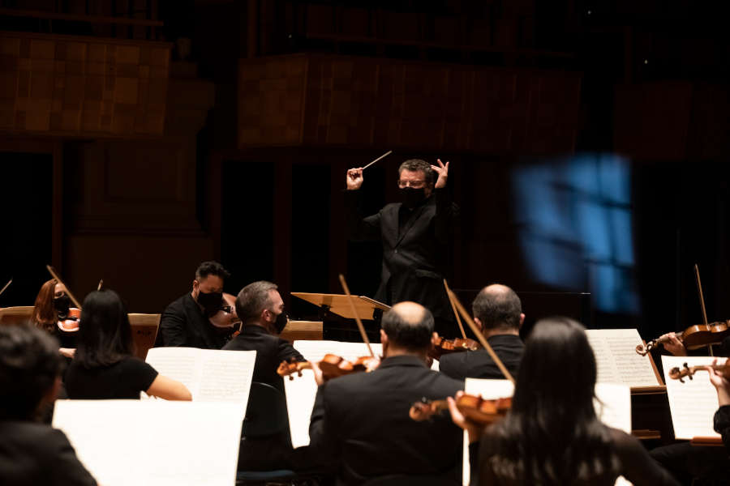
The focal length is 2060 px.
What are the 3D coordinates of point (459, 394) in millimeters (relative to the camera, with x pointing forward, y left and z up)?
(5562, -255, -411)

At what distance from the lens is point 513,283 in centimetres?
1887

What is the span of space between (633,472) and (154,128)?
10975 mm

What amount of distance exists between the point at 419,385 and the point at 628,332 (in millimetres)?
4407

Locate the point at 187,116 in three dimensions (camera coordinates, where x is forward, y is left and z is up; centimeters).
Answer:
(1730, 149, 107)

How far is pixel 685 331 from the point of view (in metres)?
10.6

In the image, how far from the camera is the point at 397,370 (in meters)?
6.08

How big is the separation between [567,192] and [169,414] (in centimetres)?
1304

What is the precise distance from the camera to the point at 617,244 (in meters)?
19.1

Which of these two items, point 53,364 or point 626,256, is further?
point 626,256

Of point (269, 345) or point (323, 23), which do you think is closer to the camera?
point (269, 345)

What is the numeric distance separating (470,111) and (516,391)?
12.1 metres

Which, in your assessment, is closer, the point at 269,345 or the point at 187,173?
the point at 269,345

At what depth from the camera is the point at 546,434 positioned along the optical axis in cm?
476

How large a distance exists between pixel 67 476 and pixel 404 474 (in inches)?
60.5

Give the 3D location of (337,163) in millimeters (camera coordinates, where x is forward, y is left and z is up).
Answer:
(18422, 243, 714)

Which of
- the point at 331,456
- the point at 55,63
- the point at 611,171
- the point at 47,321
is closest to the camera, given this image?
the point at 331,456

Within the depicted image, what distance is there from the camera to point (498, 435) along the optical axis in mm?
4793

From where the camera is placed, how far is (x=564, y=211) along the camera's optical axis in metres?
19.3

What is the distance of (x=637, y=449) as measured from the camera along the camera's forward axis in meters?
4.92

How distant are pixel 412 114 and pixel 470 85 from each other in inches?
22.3

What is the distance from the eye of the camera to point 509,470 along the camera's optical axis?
4.75 metres

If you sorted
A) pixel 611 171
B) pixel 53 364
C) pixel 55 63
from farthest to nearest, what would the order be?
pixel 611 171 > pixel 55 63 > pixel 53 364
